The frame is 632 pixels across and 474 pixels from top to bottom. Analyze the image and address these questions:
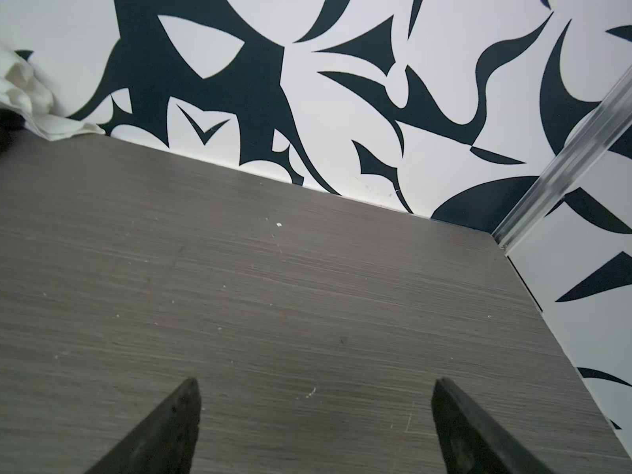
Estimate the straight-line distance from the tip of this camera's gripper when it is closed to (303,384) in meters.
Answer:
0.15

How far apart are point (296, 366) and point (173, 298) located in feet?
0.44

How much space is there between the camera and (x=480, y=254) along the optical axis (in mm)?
438

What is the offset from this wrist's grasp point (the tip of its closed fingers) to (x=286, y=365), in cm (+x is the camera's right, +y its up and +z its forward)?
(-2.8, -5.8, 14.6)

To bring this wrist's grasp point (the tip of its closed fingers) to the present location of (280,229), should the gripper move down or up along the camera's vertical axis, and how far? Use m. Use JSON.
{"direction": "up", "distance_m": 0.060}

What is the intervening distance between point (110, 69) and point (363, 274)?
1.510 ft

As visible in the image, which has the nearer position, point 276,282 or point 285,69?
point 276,282

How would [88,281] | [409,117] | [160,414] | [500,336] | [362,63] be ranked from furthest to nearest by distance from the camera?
[409,117] > [362,63] > [500,336] > [88,281] > [160,414]

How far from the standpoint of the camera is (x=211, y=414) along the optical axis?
7.95 inches

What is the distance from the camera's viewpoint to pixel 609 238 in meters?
0.37

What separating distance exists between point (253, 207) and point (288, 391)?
23.8 cm

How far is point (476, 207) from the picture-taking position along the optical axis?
19.73 inches

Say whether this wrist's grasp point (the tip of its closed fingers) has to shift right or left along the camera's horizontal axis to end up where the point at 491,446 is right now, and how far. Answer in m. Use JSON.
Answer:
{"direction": "right", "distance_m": 0.041}

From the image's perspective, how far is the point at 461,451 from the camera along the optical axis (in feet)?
0.25

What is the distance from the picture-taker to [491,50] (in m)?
0.35

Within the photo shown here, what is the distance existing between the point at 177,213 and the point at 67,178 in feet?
0.47

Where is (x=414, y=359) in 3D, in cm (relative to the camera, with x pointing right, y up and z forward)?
(10.4, -12.0, 27.5)

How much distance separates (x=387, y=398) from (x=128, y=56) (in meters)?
0.53

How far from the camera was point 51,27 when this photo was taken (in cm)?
36.9

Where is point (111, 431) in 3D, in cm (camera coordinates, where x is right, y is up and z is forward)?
(-13.9, -12.5, 18.3)

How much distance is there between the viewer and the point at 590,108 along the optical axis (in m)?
0.39

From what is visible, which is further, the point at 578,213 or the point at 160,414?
the point at 578,213

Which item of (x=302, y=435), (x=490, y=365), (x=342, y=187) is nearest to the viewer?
(x=302, y=435)

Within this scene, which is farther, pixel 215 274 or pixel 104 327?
pixel 215 274

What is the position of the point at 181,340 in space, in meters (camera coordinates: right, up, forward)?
(-0.117, -0.085, 0.234)

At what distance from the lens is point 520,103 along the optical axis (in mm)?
390

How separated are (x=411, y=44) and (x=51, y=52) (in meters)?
0.51
